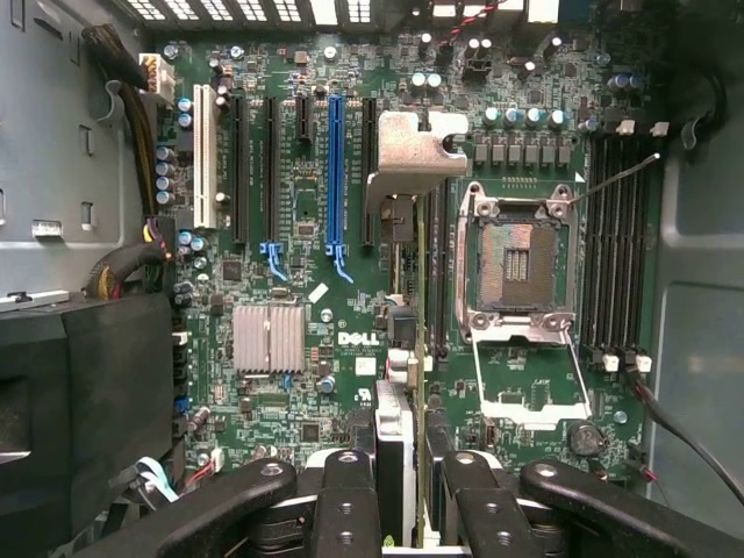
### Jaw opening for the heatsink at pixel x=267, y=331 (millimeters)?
45 millimeters

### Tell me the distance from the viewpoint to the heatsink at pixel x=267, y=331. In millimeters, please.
293 millimeters

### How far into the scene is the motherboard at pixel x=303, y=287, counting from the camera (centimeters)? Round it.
30 centimeters

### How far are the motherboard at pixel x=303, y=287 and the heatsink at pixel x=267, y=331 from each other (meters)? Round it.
0.04 meters

